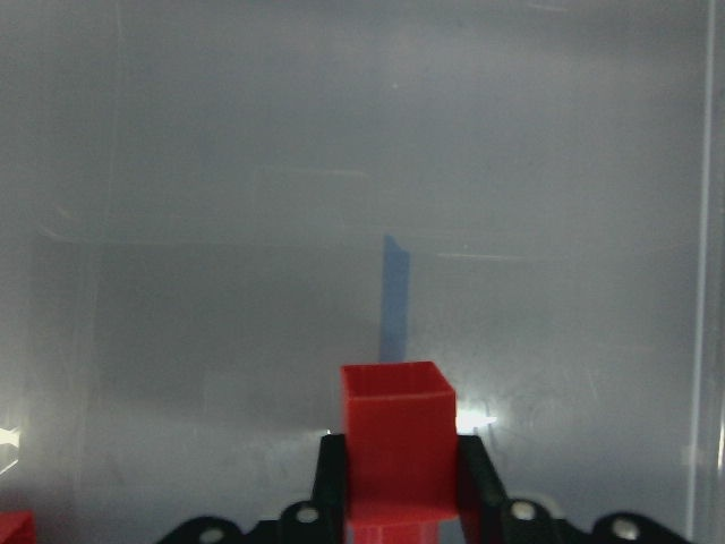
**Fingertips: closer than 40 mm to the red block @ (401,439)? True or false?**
true

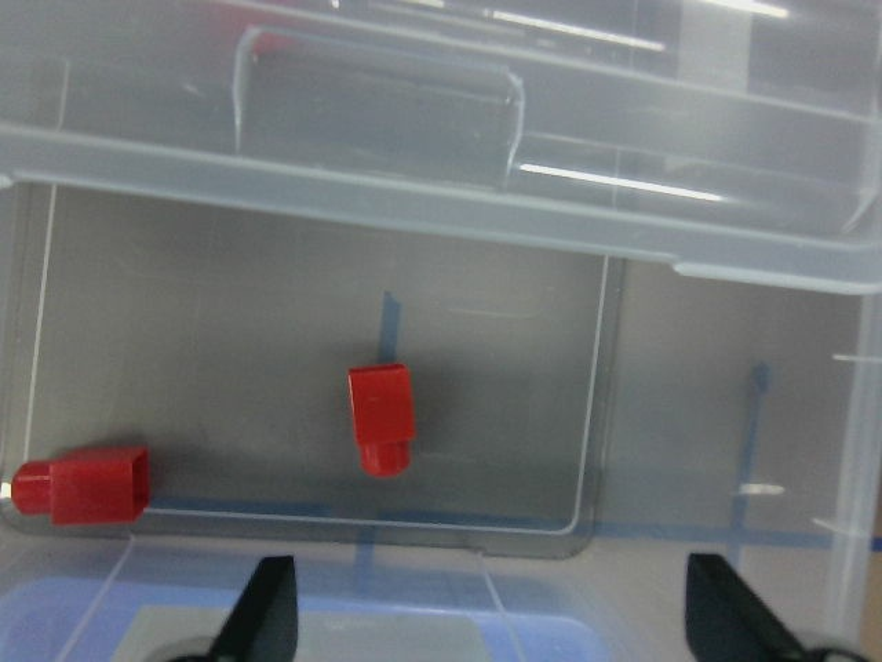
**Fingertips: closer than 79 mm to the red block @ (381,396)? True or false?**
false

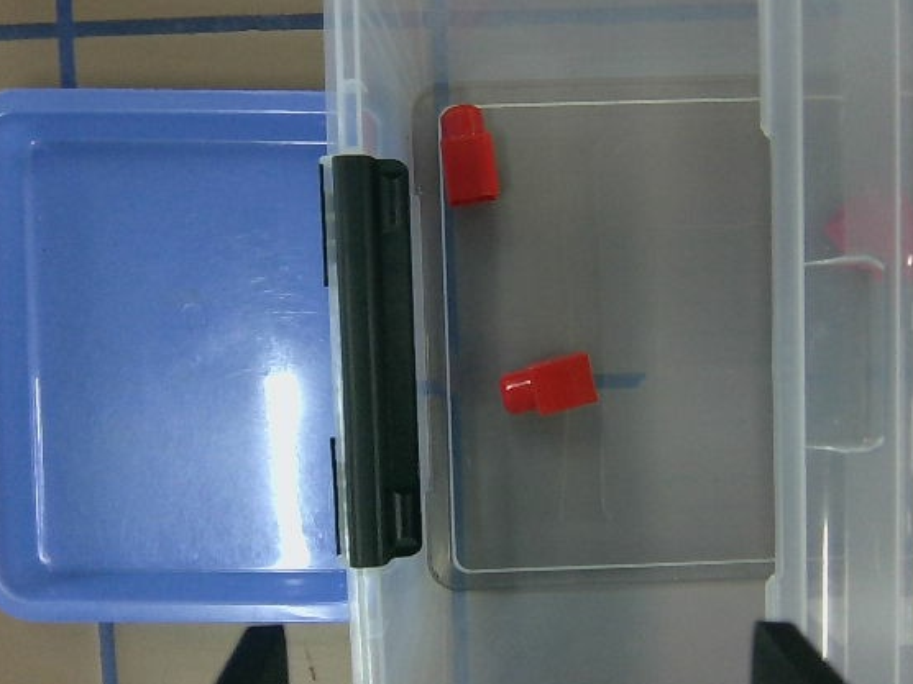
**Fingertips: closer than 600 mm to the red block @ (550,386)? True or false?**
true

